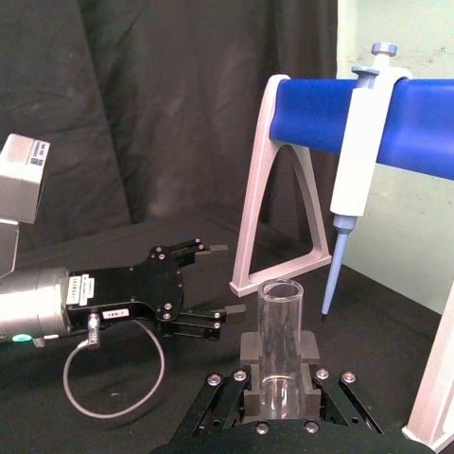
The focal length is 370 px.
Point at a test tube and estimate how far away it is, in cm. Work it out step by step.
Position in the image: (280, 352)
Edges: (261, 349), (300, 349)
Span in the image = 300 − 261 = 39 px
Physical span ≈ 1.5 cm
Distance = focal length × physical span / span in the image = 370 × 1.5 / 39 = 14.2 cm
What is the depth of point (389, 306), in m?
0.47
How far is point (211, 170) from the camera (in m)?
0.81
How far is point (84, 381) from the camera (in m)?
0.38
